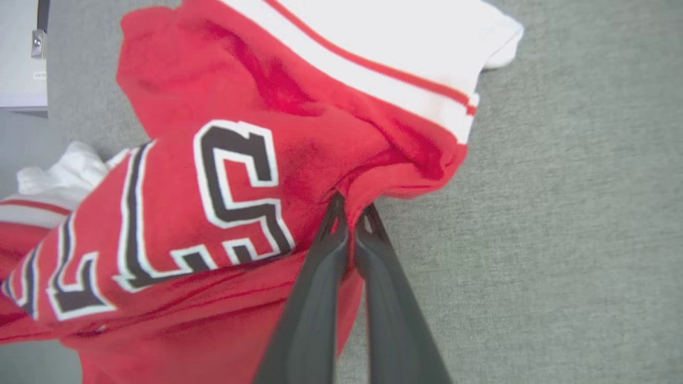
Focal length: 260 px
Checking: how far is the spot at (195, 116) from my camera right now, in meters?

Close to 0.110 meters.

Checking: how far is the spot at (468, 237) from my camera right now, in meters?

Close to 0.118 meters.

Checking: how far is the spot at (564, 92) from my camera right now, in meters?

Close to 0.111 meters.

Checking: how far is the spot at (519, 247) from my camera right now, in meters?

Close to 0.116 meters.

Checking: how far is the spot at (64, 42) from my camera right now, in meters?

Close to 0.165 meters.

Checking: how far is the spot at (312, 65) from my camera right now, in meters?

Close to 0.107 meters.

